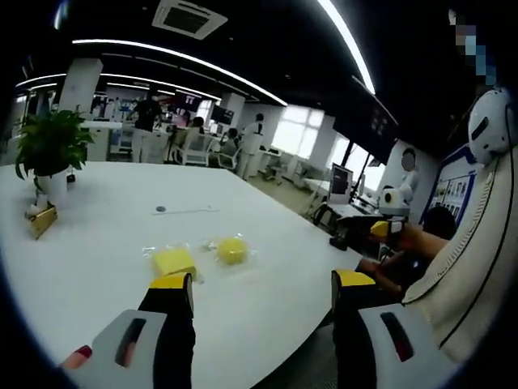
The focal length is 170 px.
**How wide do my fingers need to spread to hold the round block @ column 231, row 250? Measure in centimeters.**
9.4 cm

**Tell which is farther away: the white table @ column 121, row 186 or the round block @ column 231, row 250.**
The white table

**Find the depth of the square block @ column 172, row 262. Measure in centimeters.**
32.3 cm

